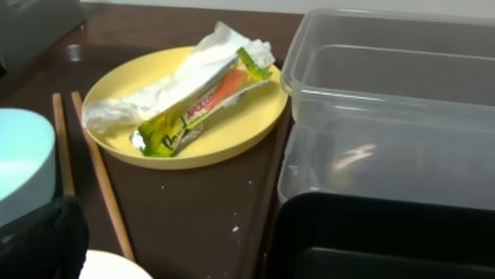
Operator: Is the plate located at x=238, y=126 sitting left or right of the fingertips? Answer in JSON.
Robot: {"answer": "left"}
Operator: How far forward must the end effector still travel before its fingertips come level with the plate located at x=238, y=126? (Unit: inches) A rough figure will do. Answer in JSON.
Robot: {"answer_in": 10}
